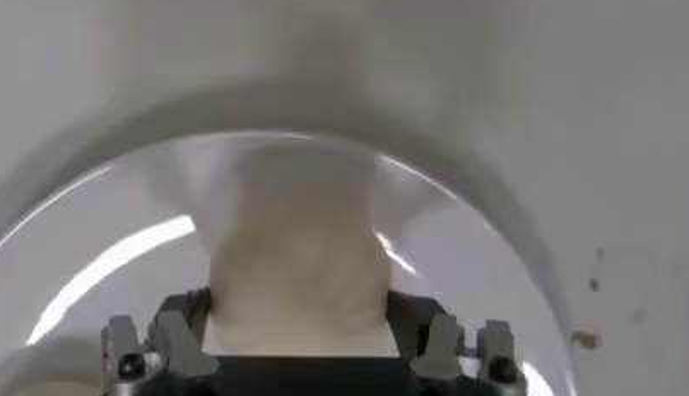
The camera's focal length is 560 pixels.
Tell me how far into the scene point <252, 116> sits, measured from the camera. 26.5 cm
Tell me the depth offset from point <98, 304> to point <652, 267>. 7.6 cm
What's the depth to point <4, 115>? 23.8 cm
Tell me the distance from the viewpoint to point <477, 224>. 28.2 cm
Give an estimate of the distance between point <36, 0> and point <477, 224>. 23.3 cm
distance from camera to point <36, 0>? 23.7 cm
